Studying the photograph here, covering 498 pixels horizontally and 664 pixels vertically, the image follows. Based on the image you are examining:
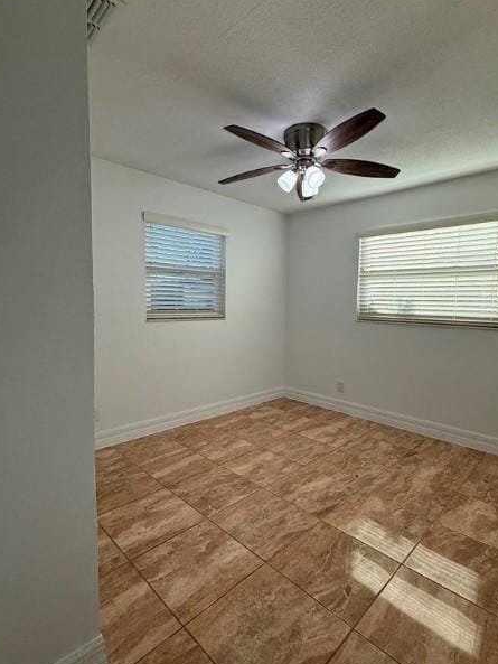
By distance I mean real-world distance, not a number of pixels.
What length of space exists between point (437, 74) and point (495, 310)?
2046mm

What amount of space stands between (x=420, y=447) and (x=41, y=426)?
3045 millimetres

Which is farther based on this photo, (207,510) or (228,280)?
(228,280)

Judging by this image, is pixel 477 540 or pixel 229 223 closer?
pixel 477 540

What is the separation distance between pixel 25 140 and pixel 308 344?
3.65 metres

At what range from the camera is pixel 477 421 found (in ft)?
9.51

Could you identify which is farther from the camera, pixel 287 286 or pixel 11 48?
pixel 287 286

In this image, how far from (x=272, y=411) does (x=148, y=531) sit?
7.21 ft

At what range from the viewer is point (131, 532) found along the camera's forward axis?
1.84m

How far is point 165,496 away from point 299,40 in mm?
2624

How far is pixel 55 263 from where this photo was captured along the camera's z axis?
933 millimetres

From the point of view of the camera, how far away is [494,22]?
50.3 inches

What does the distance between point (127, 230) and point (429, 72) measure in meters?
2.41

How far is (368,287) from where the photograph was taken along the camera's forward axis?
11.8 feet

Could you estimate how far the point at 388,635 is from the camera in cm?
127

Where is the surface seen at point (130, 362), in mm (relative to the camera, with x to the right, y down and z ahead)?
(-1107, 281, 3030)

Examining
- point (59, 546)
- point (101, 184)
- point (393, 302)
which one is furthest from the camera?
point (393, 302)

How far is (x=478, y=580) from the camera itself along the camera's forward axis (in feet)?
4.99

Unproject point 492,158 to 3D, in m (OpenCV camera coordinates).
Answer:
(1.92, -1.37, 2.49)

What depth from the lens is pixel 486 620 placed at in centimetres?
132

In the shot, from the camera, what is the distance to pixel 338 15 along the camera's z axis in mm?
1264

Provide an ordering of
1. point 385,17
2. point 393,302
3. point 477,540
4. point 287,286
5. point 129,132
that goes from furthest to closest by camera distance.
point 287,286, point 393,302, point 129,132, point 477,540, point 385,17

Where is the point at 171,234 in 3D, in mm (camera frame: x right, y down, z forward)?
(-769, -976, 3226)
